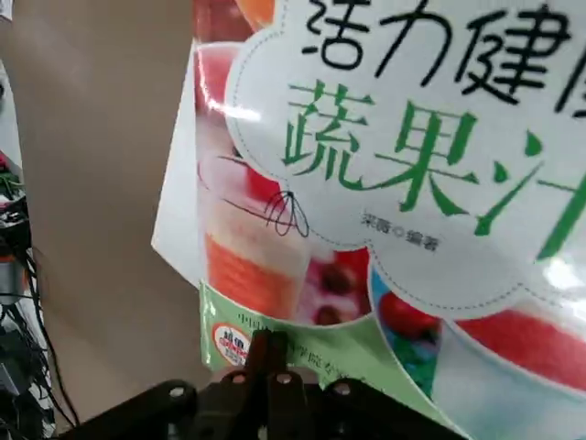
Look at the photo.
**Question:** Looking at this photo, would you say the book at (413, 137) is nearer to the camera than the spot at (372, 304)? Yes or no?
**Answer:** Yes.

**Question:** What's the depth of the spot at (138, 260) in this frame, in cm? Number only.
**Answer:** 29.4

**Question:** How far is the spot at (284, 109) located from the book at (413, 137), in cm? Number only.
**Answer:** 4.3

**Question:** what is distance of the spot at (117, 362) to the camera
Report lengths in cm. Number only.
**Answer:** 39.7

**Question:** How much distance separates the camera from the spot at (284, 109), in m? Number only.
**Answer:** 0.115

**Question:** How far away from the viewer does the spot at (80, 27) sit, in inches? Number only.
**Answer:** 9.1

